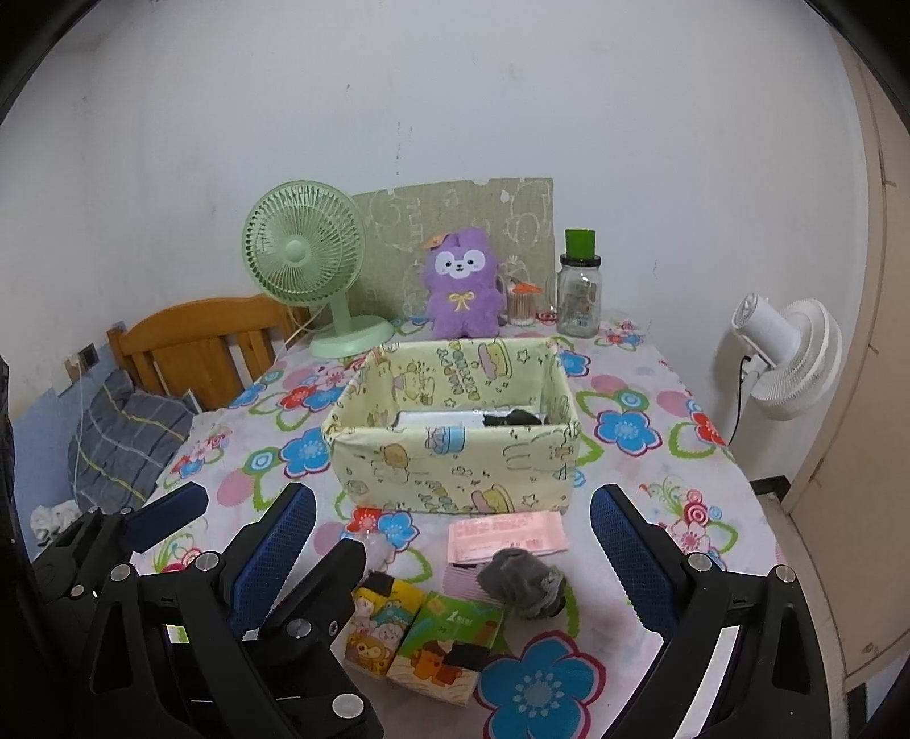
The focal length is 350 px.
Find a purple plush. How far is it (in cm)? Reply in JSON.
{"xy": [464, 283], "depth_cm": 58.8}
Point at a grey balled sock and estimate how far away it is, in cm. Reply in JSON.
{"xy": [521, 579], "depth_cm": 18.7}
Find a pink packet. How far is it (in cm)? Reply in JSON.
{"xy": [505, 535], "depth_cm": 25.4}
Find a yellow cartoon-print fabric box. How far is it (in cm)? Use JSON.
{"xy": [455, 455], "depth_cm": 24.9}
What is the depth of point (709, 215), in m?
0.538
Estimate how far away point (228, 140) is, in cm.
54.5
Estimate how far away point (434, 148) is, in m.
0.563
